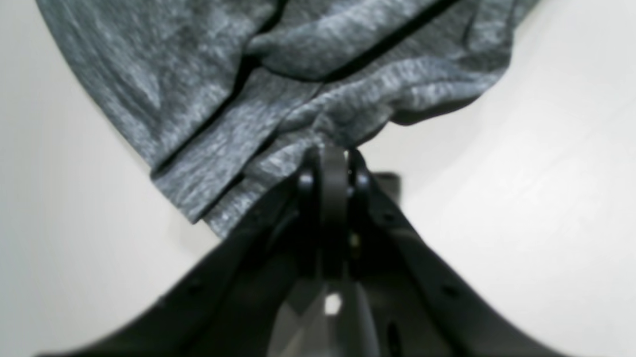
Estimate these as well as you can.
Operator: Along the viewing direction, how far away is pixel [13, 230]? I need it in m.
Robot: 0.207 metres
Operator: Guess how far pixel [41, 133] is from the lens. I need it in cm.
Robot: 19.5 centimetres
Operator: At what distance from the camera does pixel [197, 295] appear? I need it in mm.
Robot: 60 millimetres
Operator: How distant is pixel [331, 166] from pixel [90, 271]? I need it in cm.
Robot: 15.8 centimetres
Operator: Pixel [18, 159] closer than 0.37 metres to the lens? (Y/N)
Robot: Y
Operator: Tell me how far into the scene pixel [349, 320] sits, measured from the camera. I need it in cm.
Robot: 11.7 centimetres
